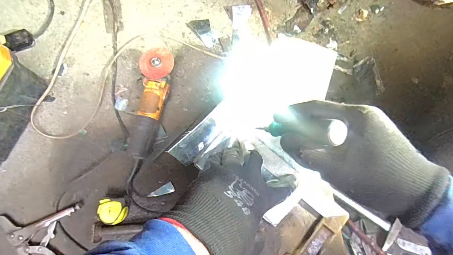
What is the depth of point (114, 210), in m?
0.602
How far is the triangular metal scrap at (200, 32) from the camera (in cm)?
76.4
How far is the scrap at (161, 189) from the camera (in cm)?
65.8
